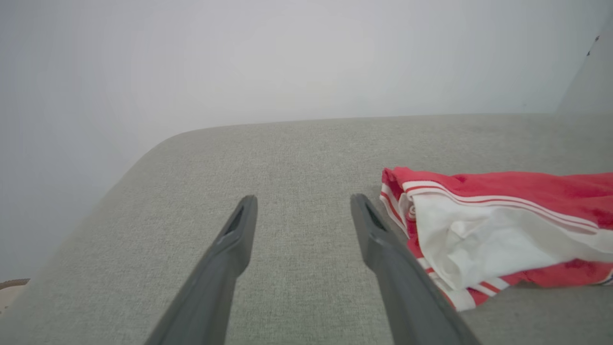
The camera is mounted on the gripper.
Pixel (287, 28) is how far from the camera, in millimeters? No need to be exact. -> About 531 mm.
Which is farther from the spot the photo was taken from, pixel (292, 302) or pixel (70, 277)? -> Looks like pixel (70, 277).
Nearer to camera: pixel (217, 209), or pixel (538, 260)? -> The nearer one is pixel (538, 260).
